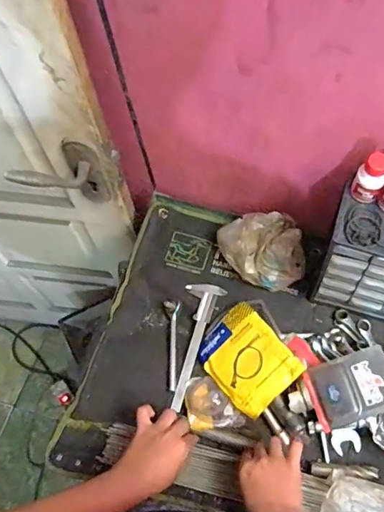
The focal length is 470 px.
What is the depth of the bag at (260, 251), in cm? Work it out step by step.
Edges: (218, 248), (303, 248)
Actual span parallel to the image plane ≈ 14.9 cm
Apparent span = 303 - 218 = 85 px
Depth = focal length × actual span / apparent span = 470 × 14.9 / 85 = 82.4 cm
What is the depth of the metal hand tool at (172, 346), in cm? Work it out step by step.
Edges: (172, 301), (172, 392)
Actual span parallel to the image plane ≈ 15.6 cm
Apparent span = 392 - 301 = 91 px
Depth = focal length × actual span / apparent span = 470 × 15.6 / 91 = 80.6 cm
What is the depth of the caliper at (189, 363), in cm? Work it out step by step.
Edges: (217, 286), (170, 408)
Actual span parallel to the image plane ≈ 22.3 cm
Apparent span = √((217 - 170)² + (408 - 286)²) = 131 px
Depth = focal length × actual span / apparent span = 470 × 22.3 / 131 = 80.0 cm
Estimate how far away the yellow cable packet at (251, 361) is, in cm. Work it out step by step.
Edges: (215, 323), (278, 396)
Actual span parallel to the image plane ≈ 15.9 cm
Apparent span = √((278 - 215)² + (396 - 323)²) = 96 px
Depth = focal length × actual span / apparent span = 470 × 15.9 / 96 = 77.8 cm
